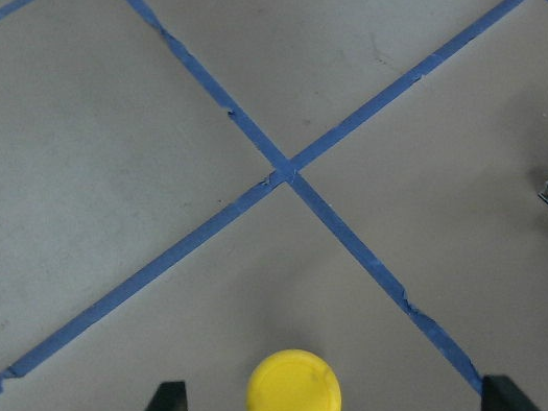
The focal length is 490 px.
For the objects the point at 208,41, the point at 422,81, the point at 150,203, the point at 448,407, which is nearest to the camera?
the point at 448,407

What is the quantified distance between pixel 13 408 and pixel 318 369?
7.24 inches

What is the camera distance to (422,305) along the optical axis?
0.912 feet

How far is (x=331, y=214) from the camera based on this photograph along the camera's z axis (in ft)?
0.992

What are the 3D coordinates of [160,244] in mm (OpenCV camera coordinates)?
(-70, 24, 303)

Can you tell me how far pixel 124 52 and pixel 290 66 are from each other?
0.397 ft

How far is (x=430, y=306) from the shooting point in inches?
10.92

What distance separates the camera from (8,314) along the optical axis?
0.960 ft

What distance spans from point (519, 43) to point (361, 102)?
0.407ft

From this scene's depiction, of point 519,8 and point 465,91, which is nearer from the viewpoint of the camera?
point 465,91

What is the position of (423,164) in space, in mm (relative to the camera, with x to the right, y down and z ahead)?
(96, -27, 311)

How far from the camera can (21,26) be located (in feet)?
1.227

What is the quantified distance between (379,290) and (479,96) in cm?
15.3

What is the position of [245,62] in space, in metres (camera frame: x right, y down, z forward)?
(-0.020, -0.102, 0.349)

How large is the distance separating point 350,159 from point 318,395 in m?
0.163

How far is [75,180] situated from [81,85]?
0.245ft

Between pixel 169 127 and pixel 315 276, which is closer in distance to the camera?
pixel 315 276

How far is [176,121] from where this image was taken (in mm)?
334

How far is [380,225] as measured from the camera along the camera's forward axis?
11.70 inches

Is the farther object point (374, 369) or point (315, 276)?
point (315, 276)

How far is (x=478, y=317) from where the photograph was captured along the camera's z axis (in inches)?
10.75

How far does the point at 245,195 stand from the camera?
311 mm

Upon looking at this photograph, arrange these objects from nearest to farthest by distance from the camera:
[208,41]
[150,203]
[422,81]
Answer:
1. [150,203]
2. [422,81]
3. [208,41]
